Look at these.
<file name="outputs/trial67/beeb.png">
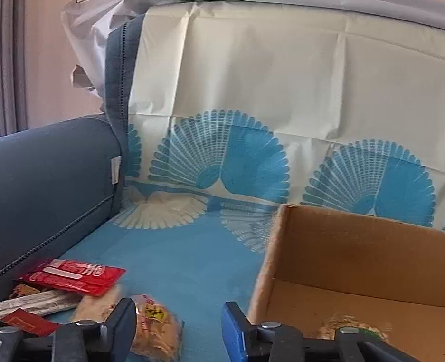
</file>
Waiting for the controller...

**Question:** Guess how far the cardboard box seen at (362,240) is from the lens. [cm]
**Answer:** 38.8 centimetres

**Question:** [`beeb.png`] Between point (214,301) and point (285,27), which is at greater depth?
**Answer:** Point (285,27)

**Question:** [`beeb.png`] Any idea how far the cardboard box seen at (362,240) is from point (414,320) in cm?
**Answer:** 12.2 centimetres

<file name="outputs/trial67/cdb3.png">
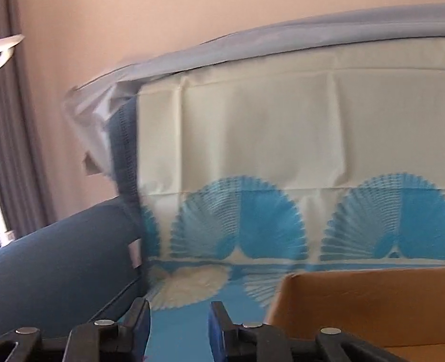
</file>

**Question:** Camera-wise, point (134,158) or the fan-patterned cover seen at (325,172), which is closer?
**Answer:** The fan-patterned cover seen at (325,172)

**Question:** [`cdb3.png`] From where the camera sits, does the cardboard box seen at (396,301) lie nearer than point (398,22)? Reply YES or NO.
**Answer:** YES

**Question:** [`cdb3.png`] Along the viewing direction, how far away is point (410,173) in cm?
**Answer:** 57.6 centimetres

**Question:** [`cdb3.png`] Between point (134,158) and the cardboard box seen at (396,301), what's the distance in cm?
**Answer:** 56.9 centimetres

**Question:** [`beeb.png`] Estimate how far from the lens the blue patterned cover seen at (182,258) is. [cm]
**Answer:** 51.4 centimetres

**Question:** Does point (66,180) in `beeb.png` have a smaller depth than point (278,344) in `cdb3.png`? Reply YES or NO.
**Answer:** NO

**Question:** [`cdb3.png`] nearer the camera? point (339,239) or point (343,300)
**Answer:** Point (343,300)

